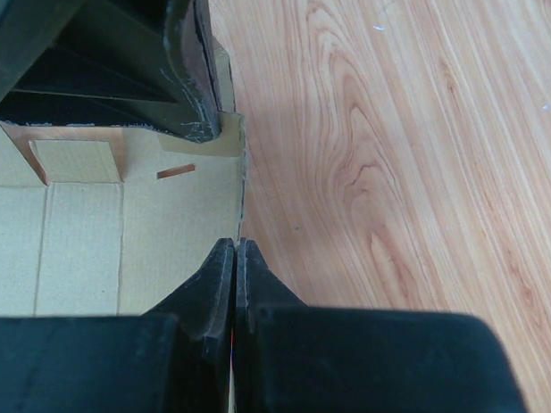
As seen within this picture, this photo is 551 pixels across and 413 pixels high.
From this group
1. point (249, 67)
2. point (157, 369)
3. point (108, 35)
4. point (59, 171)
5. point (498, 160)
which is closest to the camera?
point (157, 369)

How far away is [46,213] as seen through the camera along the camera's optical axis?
0.726ft

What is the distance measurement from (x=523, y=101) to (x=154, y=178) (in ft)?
0.83

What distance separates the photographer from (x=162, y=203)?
23.0 centimetres

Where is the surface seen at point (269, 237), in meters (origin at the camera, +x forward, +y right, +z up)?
(0.246, -0.005, -0.020)

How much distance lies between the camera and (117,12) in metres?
0.08

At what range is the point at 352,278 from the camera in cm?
25.2

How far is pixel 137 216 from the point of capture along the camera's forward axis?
0.747ft

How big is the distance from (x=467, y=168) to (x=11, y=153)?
0.28m

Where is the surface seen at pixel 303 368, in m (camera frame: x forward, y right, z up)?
(0.032, 0.002, -0.013)

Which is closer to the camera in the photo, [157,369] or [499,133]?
[157,369]

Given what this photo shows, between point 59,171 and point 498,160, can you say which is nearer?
point 59,171

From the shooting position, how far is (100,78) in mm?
101

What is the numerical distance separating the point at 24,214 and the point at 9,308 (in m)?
0.06

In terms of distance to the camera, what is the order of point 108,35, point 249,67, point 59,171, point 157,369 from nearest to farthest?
point 157,369, point 108,35, point 59,171, point 249,67

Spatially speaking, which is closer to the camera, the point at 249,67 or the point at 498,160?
the point at 249,67

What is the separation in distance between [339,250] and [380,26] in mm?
154

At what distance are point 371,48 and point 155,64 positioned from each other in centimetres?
20.2

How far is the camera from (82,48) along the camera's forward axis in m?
0.09

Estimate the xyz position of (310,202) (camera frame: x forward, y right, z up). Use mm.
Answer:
(251, 22, 3)

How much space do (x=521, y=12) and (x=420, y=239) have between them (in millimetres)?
174

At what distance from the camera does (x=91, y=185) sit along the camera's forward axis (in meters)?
0.23

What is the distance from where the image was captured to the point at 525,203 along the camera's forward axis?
0.27 m
